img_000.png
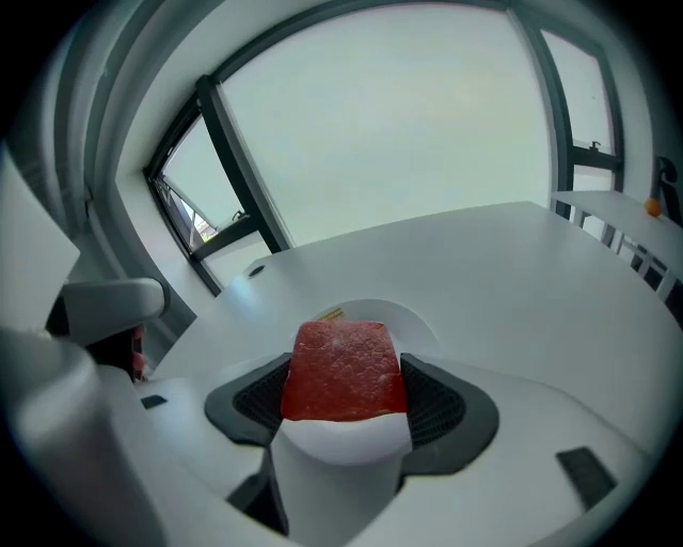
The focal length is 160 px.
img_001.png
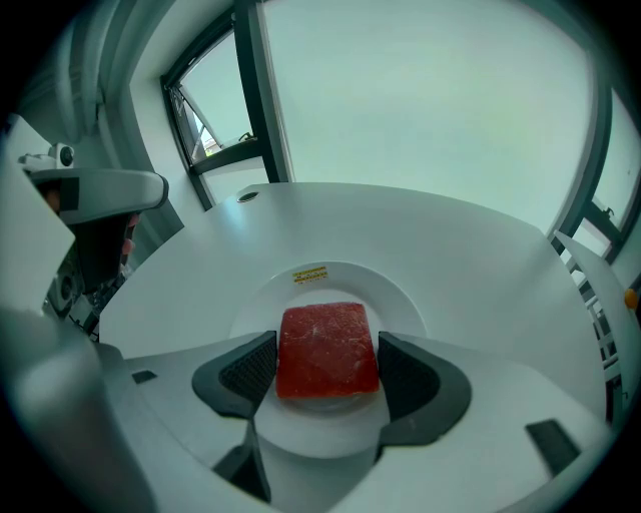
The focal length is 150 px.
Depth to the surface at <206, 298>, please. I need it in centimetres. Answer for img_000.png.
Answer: ~113.6 cm.
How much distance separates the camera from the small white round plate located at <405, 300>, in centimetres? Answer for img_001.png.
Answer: ~12.0 cm.
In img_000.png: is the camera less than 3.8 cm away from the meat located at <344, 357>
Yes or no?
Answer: No.
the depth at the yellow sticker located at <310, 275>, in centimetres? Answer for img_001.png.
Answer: ~15.1 cm.
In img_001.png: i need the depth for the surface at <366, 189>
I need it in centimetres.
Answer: ~32.2 cm.
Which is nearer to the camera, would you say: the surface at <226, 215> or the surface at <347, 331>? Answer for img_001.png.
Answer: The surface at <347, 331>.
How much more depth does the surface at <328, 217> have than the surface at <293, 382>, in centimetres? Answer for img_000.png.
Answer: ~70.6 cm.
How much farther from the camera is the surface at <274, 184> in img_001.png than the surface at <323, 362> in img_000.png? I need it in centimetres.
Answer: 35.2 cm.
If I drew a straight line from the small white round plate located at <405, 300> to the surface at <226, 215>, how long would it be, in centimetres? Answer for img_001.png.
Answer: ~38.9 cm.
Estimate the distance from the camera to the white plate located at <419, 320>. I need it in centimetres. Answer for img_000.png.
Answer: ~14.2 cm.
